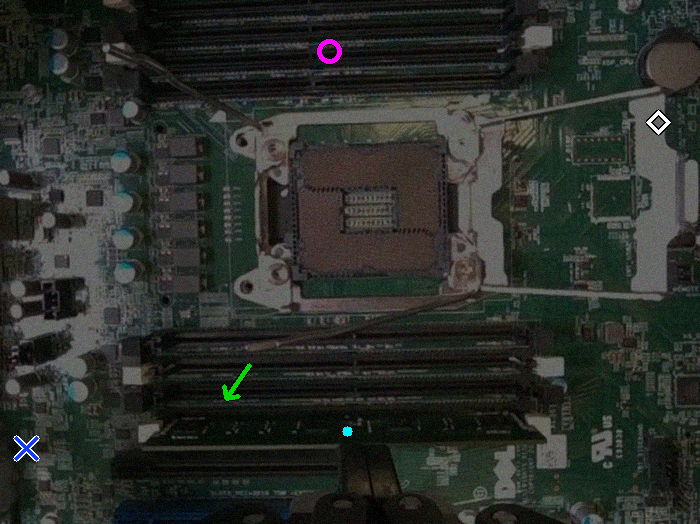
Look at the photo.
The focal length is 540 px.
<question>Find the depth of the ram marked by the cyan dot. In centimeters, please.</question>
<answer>19.7 cm</answer>
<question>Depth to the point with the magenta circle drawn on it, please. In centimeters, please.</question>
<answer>20.1 cm</answer>
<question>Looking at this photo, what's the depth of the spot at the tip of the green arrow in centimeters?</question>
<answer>20.7 cm</answer>
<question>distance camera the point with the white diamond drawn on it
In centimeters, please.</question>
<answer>15.7 cm</answer>
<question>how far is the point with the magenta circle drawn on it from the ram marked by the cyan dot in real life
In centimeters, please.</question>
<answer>14.1 cm</answer>
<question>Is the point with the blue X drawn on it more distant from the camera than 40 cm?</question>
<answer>no</answer>
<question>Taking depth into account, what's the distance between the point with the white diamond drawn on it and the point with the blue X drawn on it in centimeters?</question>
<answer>25.3 cm</answer>
